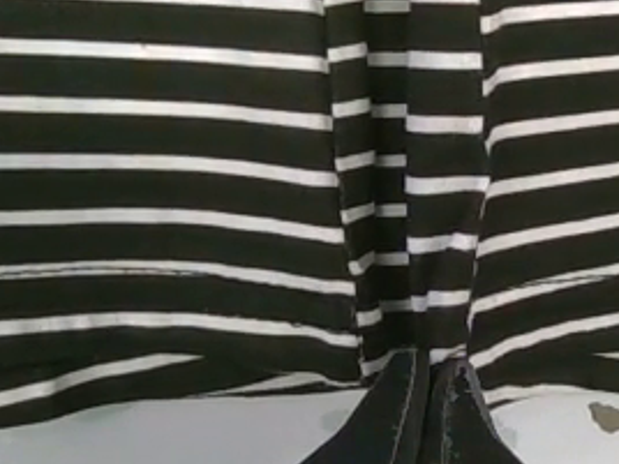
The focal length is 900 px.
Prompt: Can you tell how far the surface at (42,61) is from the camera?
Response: 0.159 meters, roughly.

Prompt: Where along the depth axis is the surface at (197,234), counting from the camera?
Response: It's roughly 0.164 meters from the lens.

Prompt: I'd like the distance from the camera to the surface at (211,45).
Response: Roughly 0.157 meters.

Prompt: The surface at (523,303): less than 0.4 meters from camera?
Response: Yes.

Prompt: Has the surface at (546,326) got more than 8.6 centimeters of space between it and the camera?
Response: Yes.

